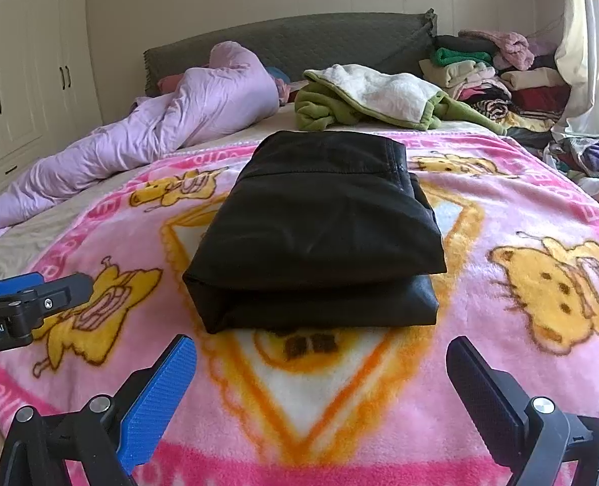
depth reading for point (x=198, y=235): 16.8 inches.
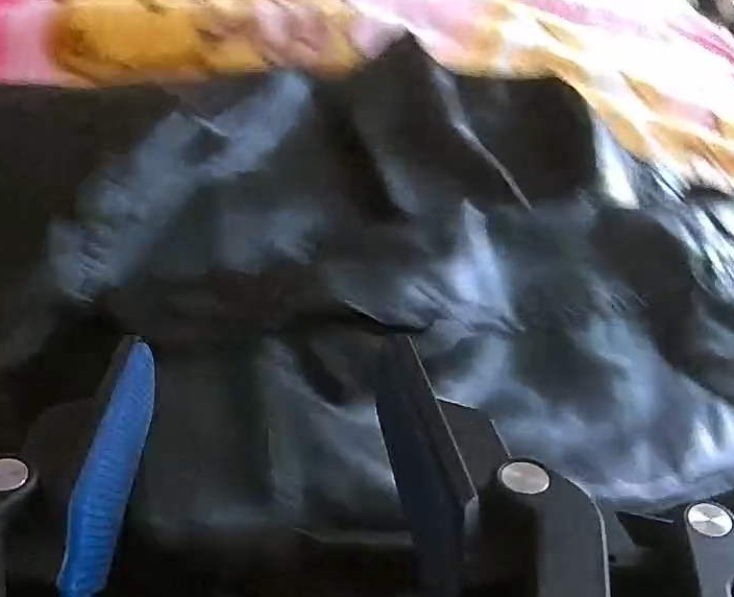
depth reading for point (x=638, y=285): 11.7 inches.
